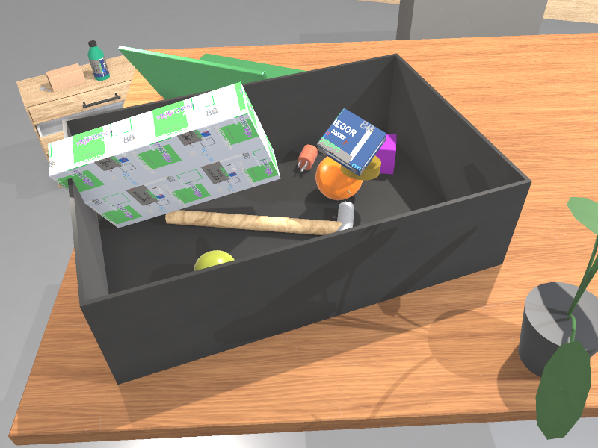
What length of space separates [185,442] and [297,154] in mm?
952

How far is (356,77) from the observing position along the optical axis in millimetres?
1022

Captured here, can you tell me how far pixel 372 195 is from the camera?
0.991 meters

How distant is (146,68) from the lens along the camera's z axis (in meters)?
1.113

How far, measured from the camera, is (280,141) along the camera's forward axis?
1.059 m

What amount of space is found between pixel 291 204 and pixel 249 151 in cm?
18.4

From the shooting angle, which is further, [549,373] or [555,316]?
[555,316]

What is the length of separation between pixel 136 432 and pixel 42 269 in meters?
1.545

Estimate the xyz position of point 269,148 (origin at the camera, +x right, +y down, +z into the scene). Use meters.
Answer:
(-0.047, -0.119, 0.875)

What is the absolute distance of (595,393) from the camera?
0.709 metres

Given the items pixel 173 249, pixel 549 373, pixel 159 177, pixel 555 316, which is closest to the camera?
pixel 549 373

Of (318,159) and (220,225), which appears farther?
(318,159)

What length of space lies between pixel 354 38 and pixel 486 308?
2.830 m

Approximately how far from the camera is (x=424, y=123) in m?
0.982

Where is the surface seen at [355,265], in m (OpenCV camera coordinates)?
(0.076, 0.056, 0.740)

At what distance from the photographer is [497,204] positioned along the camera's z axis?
760mm

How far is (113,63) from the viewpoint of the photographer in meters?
2.326
